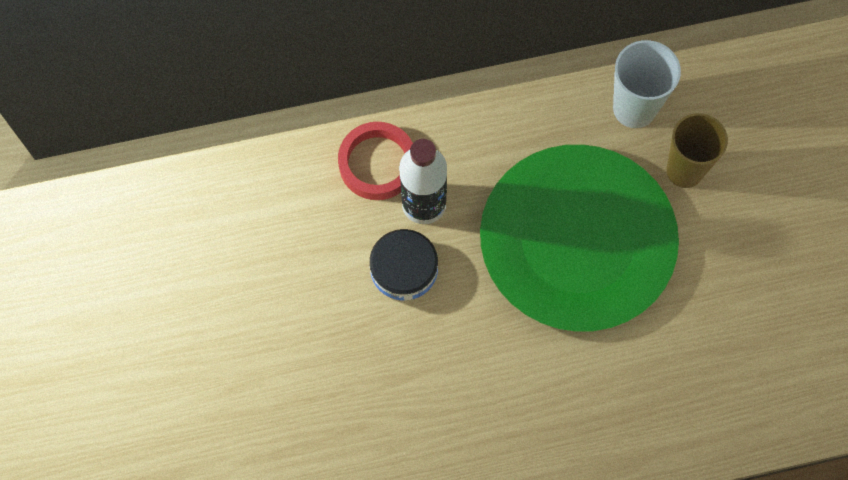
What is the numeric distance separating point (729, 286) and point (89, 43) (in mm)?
1087

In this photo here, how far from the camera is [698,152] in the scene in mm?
1686

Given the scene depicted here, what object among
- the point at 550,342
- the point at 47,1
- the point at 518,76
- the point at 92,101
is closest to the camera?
the point at 550,342

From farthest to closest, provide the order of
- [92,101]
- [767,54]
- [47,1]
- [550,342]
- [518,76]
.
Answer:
[518,76] > [92,101] > [47,1] > [767,54] > [550,342]

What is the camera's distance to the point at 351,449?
158.7 cm

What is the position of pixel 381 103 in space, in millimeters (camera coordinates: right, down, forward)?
(-80, -256, 2483)

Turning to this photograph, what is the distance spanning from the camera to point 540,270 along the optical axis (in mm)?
1654

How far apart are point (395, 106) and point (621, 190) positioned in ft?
2.87

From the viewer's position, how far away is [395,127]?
1.70 metres

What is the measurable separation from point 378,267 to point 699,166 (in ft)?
1.34

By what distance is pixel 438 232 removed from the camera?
1.68 meters

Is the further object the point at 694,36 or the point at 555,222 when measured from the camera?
the point at 694,36

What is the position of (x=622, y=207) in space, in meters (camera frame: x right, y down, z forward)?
(0.252, -0.041, 1.681)

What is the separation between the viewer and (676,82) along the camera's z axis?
1617mm

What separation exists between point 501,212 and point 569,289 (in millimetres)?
130

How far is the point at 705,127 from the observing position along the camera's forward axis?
1.63m

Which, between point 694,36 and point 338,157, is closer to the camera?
point 338,157

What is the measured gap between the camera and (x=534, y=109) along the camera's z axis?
1.73m

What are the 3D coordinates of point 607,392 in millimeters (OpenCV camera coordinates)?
(223, 185, 1607)

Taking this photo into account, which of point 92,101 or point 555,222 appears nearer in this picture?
point 555,222

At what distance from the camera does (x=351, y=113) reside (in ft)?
8.13

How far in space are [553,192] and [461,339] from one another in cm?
22.6

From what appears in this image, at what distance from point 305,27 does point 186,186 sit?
1.955 feet
